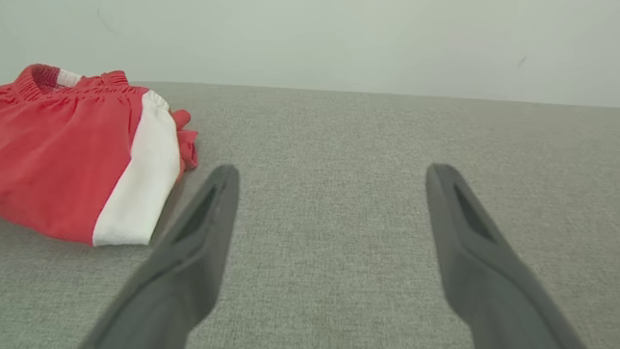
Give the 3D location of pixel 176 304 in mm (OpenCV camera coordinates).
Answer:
(-21, 21, 76)

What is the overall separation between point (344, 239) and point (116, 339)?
220mm

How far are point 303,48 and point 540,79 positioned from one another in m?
0.35

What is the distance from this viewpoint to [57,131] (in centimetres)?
28.4

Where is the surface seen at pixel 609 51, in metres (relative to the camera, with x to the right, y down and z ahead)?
(0.430, -0.176, 0.635)

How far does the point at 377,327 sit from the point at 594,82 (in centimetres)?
61.3

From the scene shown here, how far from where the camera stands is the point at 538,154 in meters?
0.37

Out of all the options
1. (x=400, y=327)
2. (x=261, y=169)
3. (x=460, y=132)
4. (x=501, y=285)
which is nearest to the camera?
(x=501, y=285)

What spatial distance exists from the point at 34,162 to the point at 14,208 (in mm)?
27

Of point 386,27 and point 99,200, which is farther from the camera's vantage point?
point 386,27

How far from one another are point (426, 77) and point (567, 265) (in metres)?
0.45

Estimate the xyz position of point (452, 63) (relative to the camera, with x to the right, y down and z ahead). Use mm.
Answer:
(206, -160, 653)

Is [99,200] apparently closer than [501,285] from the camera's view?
No

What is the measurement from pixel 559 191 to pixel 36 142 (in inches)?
13.70

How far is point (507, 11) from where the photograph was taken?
61.5 cm

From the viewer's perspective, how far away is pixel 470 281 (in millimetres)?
81

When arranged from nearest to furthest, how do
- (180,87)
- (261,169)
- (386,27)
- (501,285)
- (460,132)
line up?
1. (501,285)
2. (261,169)
3. (460,132)
4. (180,87)
5. (386,27)

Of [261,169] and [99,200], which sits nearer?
[99,200]

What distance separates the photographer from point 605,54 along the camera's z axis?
637 mm

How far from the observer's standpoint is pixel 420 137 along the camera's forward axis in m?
0.39

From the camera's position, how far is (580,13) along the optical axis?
0.61 meters

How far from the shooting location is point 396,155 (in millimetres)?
362

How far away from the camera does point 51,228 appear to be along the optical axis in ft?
0.83
